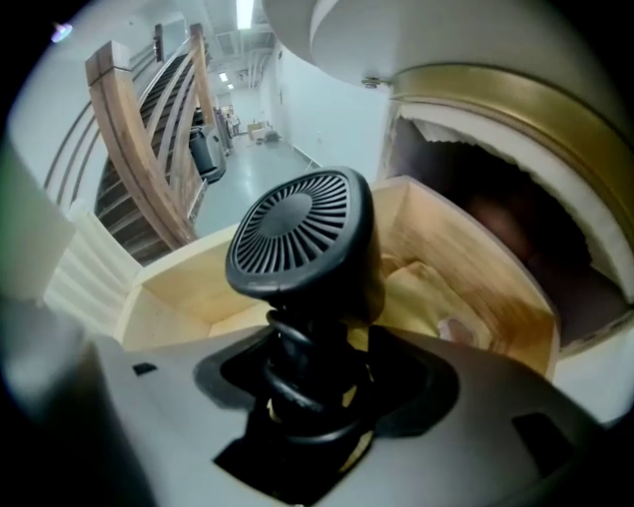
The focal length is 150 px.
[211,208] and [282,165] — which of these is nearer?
[211,208]

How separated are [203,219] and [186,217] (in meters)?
0.421

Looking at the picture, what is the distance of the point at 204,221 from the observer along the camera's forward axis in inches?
46.54

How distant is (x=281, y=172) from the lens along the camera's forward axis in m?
1.761

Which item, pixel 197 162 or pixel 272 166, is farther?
pixel 272 166

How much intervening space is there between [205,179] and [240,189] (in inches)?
23.49

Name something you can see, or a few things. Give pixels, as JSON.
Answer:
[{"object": "black hair dryer", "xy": [301, 244]}, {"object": "yellowish cloth", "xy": [425, 296]}, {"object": "open wooden drawer", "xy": [176, 306]}]

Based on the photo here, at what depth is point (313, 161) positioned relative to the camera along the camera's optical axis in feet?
5.798

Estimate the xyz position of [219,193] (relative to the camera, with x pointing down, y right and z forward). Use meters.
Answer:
(-0.695, -1.129, 1.492)

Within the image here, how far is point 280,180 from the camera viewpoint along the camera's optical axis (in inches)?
63.43

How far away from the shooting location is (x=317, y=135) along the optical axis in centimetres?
140.7

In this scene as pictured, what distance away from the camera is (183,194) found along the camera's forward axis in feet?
3.413

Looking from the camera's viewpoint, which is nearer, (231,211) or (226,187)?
(231,211)

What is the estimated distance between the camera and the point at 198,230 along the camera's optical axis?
110.8 cm

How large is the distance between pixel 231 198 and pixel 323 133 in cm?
116.1

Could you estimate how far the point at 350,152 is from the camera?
996 millimetres

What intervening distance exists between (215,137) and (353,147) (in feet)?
6.368

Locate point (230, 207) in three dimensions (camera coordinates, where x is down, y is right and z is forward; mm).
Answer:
(-445, -835, 1297)
